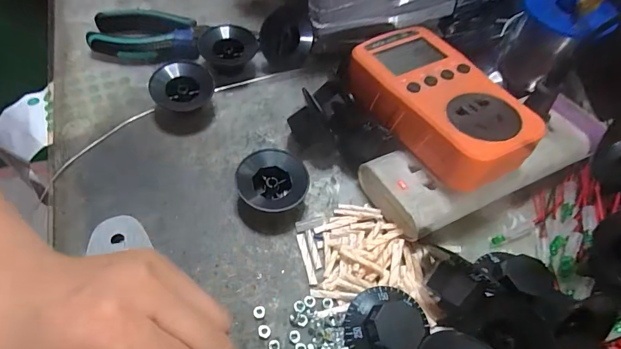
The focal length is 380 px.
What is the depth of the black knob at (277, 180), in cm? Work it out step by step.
Edge pixels: (235, 180), (309, 180)
True size ≈ 5.2 cm
Apparent size = 309 - 235 = 74 px
Distance = focal length × true size / apparent size = 380 × 5.2 / 74 = 26.7 cm
